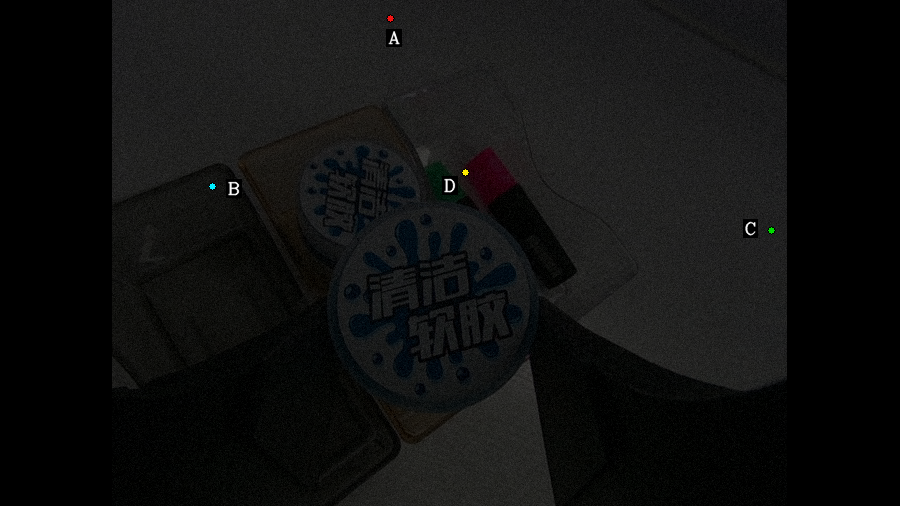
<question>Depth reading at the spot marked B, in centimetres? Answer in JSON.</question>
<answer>{"value_cm": 19.6}</answer>
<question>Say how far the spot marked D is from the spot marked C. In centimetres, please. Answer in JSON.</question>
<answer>{"value_cm": 29.0}</answer>
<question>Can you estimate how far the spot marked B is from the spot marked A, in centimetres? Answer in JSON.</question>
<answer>{"value_cm": 22.6}</answer>
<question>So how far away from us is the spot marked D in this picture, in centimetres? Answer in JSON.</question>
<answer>{"value_cm": 30.4}</answer>
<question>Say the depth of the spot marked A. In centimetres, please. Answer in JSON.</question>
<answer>{"value_cm": 33.8}</answer>
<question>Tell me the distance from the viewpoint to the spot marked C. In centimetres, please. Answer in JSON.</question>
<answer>{"value_cm": 37.0}</answer>
